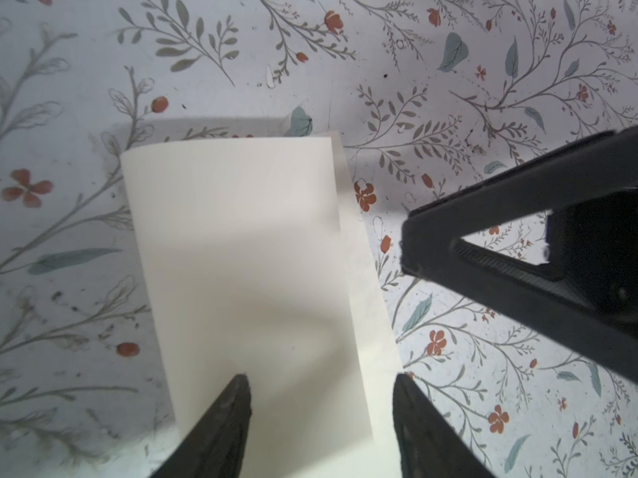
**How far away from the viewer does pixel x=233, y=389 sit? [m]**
0.088 m

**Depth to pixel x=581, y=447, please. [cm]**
21.0 cm

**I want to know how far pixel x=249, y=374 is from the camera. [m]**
0.116 m

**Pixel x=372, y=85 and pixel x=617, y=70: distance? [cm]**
28.2 cm

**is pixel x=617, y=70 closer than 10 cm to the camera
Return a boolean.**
false

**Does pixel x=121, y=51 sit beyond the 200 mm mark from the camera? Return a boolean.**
false

